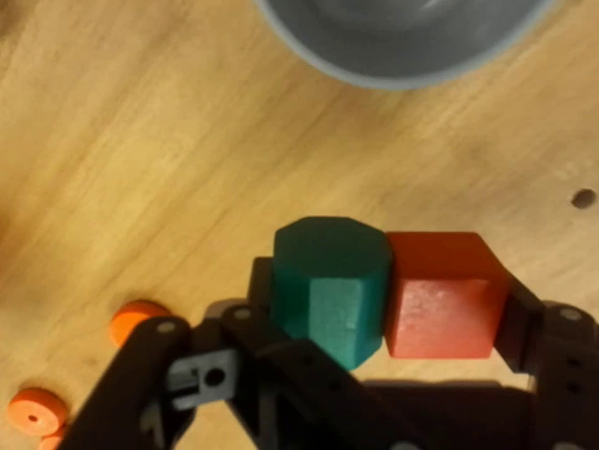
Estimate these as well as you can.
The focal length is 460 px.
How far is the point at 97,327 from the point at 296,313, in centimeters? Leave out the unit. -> 19
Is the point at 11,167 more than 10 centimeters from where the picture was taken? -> Yes.
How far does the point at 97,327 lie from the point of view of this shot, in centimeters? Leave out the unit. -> 27
